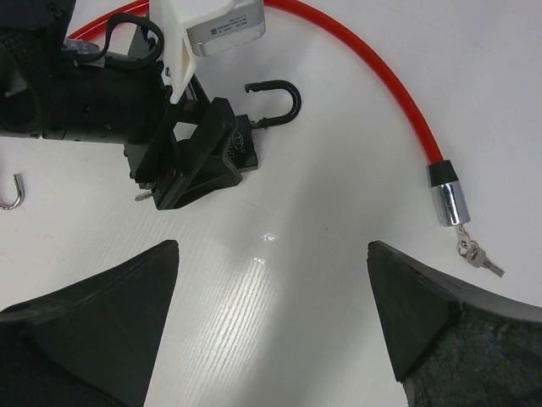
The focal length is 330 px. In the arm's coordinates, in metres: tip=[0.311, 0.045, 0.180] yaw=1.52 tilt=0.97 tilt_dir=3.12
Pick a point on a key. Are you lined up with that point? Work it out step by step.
Key: at (477, 258)
Spot straight below the gripper: (281, 243)
Offset right in the picture ≈ 0.185 m
Offset up in the picture ≈ -0.014 m
Picture right, in the arm's axes = (cos(yaw), sin(yaw)) = (cos(1.52), sin(1.52)) = (0.051, 0.999)
Picture up, in the arm's axes = (-sin(yaw), cos(yaw)) = (-0.999, 0.051)
Move = offset right × picture right + offset up × picture up = 0.185 × (0.051, 0.999) + (-0.014) × (-0.999, 0.051) = (0.023, 0.184) m
Target = tip + move = (0.311, 0.045) + (0.023, 0.184) = (0.334, 0.229) m
Length of the move = √(0.023² + 0.184²) = 0.185 m
Lined up (within 0.02 m)? 0.185 ≥ 0.02, so no
